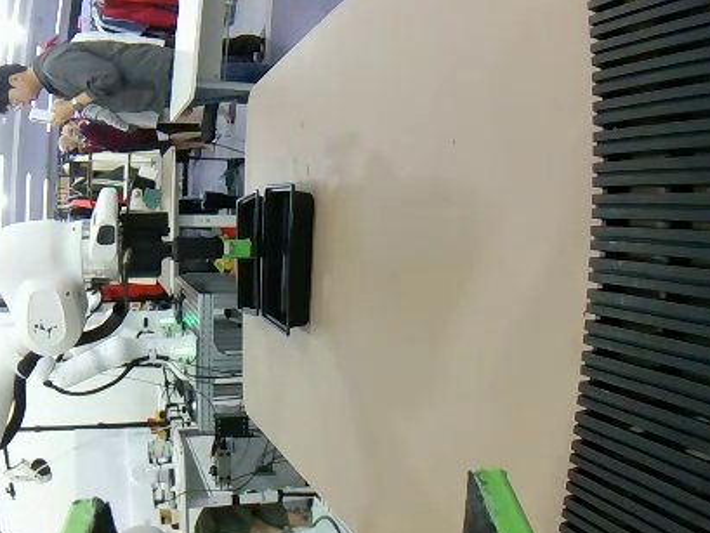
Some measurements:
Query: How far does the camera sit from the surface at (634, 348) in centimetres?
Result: about 27.7 cm
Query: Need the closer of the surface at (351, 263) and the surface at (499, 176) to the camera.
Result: the surface at (499, 176)
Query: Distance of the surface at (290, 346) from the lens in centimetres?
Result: about 85.9 cm
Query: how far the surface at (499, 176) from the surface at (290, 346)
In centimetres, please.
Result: about 50.9 cm
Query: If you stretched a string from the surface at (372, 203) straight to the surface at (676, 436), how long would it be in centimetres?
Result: about 40.9 cm
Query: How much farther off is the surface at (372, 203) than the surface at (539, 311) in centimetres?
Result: about 23.6 cm
